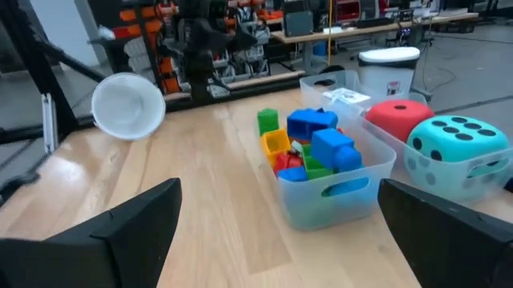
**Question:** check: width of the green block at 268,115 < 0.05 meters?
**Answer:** Yes.

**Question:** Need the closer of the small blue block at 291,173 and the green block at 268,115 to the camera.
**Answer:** The small blue block.

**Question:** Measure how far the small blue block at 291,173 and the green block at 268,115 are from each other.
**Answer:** Around 0.115 meters.

